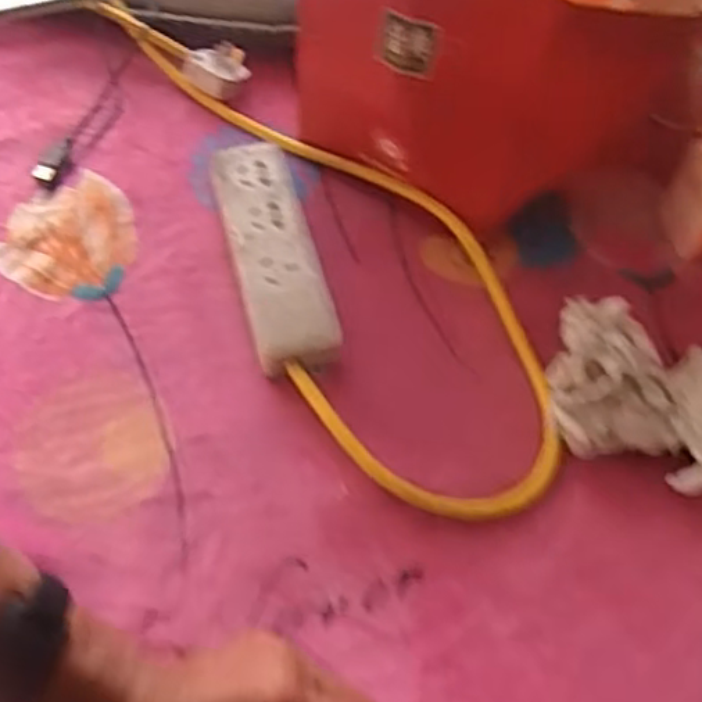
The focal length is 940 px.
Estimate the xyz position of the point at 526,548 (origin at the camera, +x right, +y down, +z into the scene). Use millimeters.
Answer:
(100, 113, 564)

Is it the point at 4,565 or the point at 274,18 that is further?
the point at 274,18

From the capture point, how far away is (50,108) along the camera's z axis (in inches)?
29.45

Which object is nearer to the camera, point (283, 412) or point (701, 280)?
point (283, 412)

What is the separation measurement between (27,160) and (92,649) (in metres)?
0.414

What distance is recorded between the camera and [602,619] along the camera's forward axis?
0.543 m

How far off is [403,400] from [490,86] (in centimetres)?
20.9

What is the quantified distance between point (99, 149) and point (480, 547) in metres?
0.421

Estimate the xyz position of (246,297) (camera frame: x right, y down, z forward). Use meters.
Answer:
(-0.071, -0.036, 0.631)

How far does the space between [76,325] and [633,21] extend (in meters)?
0.403

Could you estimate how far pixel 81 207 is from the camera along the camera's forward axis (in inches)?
27.35

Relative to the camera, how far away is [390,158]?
2.231 ft

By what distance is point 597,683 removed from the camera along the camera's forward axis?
52.2cm

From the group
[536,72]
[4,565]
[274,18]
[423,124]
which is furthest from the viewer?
[274,18]

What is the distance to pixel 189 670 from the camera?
46.1 centimetres

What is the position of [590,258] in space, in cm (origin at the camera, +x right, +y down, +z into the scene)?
(17.0, -6.7, 68.2)

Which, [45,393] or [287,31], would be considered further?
[287,31]

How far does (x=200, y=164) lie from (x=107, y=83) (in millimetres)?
130

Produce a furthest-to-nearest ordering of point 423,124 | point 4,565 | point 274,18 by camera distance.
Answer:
point 274,18
point 423,124
point 4,565

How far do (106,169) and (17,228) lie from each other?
0.084m

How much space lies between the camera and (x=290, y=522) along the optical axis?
56.2cm

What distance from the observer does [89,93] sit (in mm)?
758

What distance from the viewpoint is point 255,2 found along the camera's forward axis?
2.478 feet
